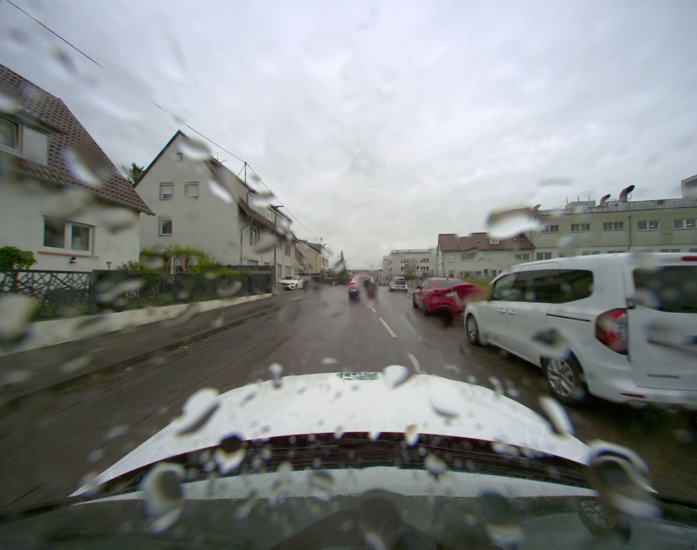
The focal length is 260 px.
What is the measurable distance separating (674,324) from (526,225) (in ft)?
192

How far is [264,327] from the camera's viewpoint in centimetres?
826

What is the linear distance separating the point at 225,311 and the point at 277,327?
158 inches

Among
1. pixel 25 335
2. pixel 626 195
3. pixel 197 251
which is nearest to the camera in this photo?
pixel 25 335

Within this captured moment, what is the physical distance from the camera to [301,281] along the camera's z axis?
2741 centimetres

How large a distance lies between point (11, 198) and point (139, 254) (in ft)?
15.5

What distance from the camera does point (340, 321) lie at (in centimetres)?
872

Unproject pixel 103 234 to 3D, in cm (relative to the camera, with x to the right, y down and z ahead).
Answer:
(-1015, -156, 1057)

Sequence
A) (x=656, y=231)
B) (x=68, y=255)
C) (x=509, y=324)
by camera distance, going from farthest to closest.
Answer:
1. (x=656, y=231)
2. (x=68, y=255)
3. (x=509, y=324)

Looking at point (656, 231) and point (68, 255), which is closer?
point (68, 255)

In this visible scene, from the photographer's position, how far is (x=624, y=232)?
43.8 m

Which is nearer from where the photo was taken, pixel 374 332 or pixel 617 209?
pixel 374 332

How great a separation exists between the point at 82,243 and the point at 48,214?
1716 millimetres

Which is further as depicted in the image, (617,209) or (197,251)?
(617,209)

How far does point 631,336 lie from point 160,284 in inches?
418

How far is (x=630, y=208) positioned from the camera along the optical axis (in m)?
45.8

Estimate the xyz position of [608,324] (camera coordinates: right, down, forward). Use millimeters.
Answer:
(2602, 511, 2660)

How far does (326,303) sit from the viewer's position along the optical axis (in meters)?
14.7

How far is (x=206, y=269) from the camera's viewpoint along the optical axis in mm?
13262

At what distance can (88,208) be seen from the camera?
999cm

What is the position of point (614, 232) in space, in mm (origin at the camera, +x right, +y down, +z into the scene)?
(44238, -6894, 44180)

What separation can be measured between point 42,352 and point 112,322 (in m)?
1.53

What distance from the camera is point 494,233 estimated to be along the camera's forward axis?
5341cm
